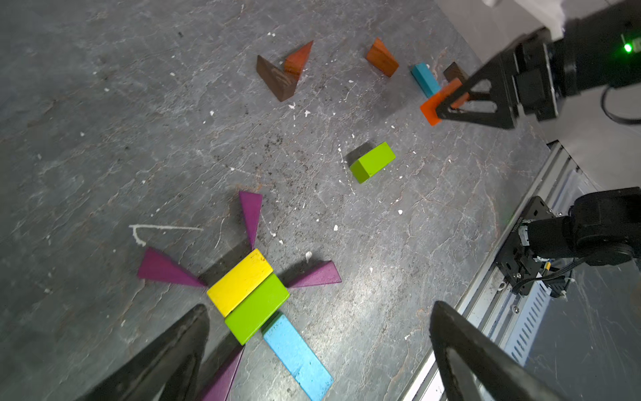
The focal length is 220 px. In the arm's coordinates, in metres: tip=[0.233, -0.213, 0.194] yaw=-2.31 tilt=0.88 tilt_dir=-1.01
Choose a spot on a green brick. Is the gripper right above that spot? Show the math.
Green brick: at (252, 312)
Going straight down, the gripper lands at: (275, 297)
Error right in the image ≈ -0.021 m
Error up in the image ≈ -0.012 m
Image right, in the arm's axes = (cos(yaw), sin(yaw)) = (cos(-2.31), sin(-2.31)) = (-0.674, -0.739)
Image up, in the arm's axes = (-sin(yaw), cos(yaw)) = (0.739, -0.674)
Move = error right × image right + error up × image up = -0.021 × (-0.674, -0.739) + (-0.012) × (0.739, -0.674) = (0.005, 0.024) m
Target = tip + move = (0.233, -0.213) + (0.005, 0.024) = (0.238, -0.189) m
Length of the move = √(0.005² + 0.024²) = 0.025 m
Lined up (within 0.02 m)? 0.025 ≥ 0.02, so no
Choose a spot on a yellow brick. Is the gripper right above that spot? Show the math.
Yellow brick: at (228, 293)
Going straight down, the gripper lands at: (275, 297)
Error right in the image ≈ -0.046 m
Error up in the image ≈ 0.004 m
Image right, in the arm's axes = (cos(yaw), sin(yaw)) = (cos(-2.31), sin(-2.31)) = (-0.674, -0.739)
Image up, in the arm's axes = (-sin(yaw), cos(yaw)) = (0.739, -0.674)
Move = error right × image right + error up × image up = -0.046 × (-0.674, -0.739) + 0.004 × (0.739, -0.674) = (0.034, 0.031) m
Target = tip + move = (0.233, -0.213) + (0.034, 0.031) = (0.267, -0.182) m
Length of the move = √(0.034² + 0.031²) = 0.046 m
Lined up (within 0.02 m)? 0.046 ≥ 0.02, so no
